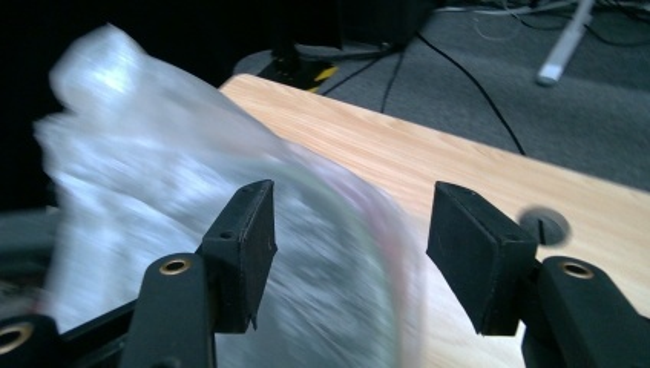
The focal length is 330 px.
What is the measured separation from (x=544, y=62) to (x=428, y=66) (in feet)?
1.53

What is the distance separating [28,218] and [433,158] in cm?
39.5

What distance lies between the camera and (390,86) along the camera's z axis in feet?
4.84

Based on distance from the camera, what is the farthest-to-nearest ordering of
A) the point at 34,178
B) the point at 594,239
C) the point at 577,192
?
the point at 34,178 > the point at 577,192 > the point at 594,239

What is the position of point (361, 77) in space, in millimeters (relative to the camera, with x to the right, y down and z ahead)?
(170, -495, 1551)

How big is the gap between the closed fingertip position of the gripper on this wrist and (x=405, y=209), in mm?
297

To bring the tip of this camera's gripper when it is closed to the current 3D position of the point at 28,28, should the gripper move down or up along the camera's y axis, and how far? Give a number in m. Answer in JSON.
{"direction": "up", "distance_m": 0.459}

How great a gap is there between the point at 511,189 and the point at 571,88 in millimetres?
1207

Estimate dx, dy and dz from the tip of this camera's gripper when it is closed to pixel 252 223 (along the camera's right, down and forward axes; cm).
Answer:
(-2.4, 0.2, -4.2)

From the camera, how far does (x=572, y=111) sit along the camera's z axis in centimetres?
120.6

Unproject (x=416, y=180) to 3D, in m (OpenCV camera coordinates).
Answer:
(0.114, -0.004, 0.417)

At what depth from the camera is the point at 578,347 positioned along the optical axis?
4.9 centimetres

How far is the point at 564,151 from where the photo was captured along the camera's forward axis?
1120mm

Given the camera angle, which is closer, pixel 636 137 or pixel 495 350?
pixel 495 350

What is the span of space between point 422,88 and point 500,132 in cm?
38.5

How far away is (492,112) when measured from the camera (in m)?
1.28

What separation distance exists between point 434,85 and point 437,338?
1303 millimetres

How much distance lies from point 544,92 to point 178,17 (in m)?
1.47

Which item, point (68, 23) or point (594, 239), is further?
point (68, 23)

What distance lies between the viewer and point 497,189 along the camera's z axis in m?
0.39

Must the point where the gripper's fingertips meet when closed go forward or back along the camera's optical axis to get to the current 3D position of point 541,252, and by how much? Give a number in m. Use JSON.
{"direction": "forward", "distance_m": 0.225}

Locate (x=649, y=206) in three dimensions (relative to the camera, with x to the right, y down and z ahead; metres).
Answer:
(0.336, 0.023, 0.343)

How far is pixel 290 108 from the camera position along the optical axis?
21.39 inches

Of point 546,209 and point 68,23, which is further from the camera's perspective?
point 68,23

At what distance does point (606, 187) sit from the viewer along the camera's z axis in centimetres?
36.3

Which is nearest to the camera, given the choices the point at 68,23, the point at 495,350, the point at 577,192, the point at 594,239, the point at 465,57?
the point at 495,350

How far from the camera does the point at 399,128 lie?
1.549 feet
